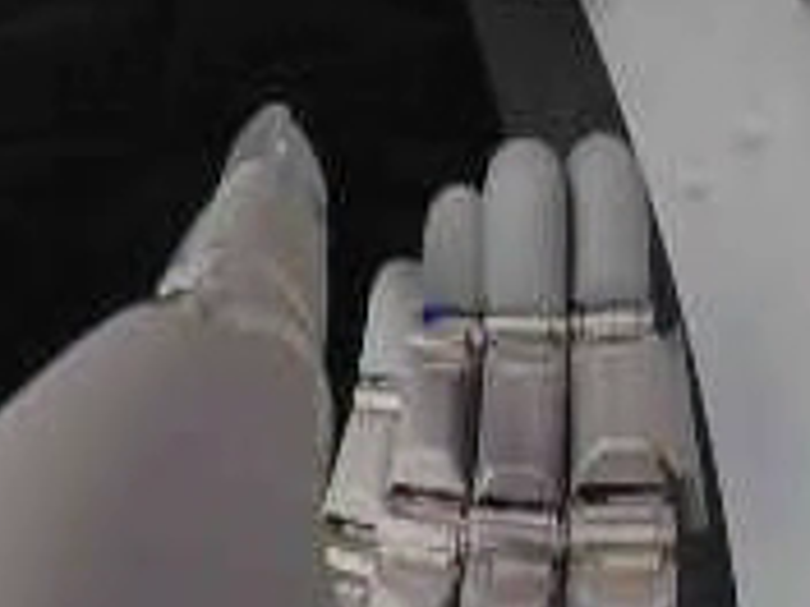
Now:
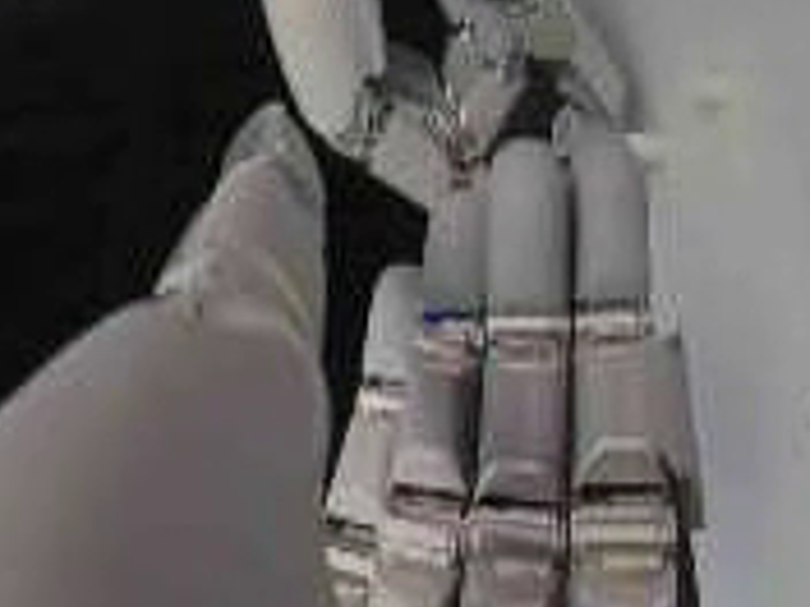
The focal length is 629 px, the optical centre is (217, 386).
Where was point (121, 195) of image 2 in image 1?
[152, 210]
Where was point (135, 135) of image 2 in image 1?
[165, 151]
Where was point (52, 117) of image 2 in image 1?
[82, 132]
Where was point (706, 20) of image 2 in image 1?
[747, 60]
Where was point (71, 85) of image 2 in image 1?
[100, 100]
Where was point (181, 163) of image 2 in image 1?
[212, 179]
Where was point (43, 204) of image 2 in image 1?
[74, 219]
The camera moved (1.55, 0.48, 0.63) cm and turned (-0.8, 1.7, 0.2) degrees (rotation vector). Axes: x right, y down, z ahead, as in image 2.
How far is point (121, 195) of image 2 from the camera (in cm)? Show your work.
In image 1: (152, 210)
Lens distortion: too large to triangulate
Depth ≈ 85.5 cm
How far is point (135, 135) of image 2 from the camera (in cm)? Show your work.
In image 1: (165, 151)
Lens distortion: too large to triangulate
Depth ≈ 88.9 cm
